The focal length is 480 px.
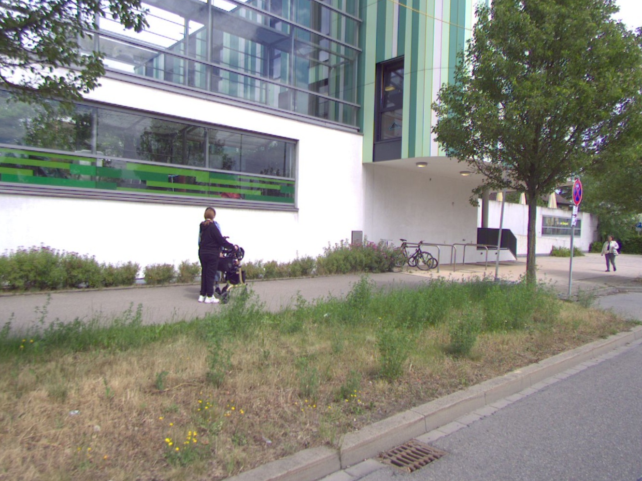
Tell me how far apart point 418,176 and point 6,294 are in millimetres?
15029

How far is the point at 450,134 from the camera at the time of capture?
10055 mm

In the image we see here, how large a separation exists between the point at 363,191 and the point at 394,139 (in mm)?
2012

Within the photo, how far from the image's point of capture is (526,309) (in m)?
8.62

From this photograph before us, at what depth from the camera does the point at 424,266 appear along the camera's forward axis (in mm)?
18007

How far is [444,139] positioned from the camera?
997cm

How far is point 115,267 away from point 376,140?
10.1 meters

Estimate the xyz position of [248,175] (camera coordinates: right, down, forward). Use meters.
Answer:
(-2.08, -1.79, 13.45)

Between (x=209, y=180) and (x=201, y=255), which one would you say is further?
(x=209, y=180)

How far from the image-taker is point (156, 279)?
9.86 m

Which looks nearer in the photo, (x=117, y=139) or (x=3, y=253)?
(x=3, y=253)

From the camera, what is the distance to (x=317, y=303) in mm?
7908

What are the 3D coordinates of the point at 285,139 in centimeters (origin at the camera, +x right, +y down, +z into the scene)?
(-108, -293, 1444)

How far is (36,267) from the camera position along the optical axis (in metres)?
8.31

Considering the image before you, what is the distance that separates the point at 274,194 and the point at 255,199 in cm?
217

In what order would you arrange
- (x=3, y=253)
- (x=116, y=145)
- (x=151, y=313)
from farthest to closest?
(x=116, y=145)
(x=3, y=253)
(x=151, y=313)

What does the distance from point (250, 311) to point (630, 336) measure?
5.75m

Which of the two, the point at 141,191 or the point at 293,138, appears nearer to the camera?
the point at 141,191

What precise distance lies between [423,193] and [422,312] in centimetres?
1298

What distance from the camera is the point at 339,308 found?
705cm

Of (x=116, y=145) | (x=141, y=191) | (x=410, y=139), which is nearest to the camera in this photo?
(x=141, y=191)

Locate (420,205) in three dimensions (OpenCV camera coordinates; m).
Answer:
(3.87, -1.33, 19.39)

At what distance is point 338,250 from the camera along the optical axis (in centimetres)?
1455
